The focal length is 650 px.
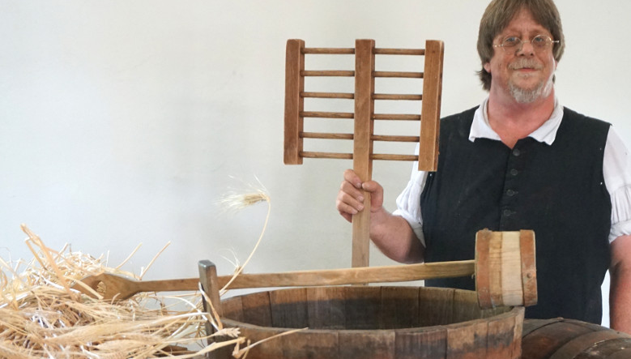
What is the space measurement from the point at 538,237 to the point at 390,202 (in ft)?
2.75

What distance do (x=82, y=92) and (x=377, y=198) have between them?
4.76 feet

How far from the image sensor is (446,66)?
2669 millimetres

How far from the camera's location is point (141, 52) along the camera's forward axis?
262cm

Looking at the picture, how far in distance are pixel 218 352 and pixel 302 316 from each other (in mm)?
368

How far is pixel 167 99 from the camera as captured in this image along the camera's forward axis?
2.64 m

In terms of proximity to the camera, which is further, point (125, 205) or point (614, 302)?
point (125, 205)

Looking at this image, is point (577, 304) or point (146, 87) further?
point (146, 87)

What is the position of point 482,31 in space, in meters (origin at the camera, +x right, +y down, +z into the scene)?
(0.53, -0.47, 2.08)

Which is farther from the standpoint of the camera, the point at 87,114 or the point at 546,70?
the point at 87,114

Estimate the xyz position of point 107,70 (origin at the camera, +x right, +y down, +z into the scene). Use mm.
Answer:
(-827, -431, 2629)

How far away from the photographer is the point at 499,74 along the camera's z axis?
199cm

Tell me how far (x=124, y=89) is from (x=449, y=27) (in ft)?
4.37

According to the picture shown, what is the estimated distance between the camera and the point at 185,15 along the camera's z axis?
2.61 meters

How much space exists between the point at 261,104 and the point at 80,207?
84 centimetres

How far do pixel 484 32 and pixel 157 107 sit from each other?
51.8 inches

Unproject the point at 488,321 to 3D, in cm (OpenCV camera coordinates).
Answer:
(26, 22, 98)

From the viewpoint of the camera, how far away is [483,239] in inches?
41.2

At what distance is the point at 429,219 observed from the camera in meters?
2.09

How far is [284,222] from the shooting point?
2675mm

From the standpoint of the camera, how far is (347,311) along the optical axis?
4.71 feet
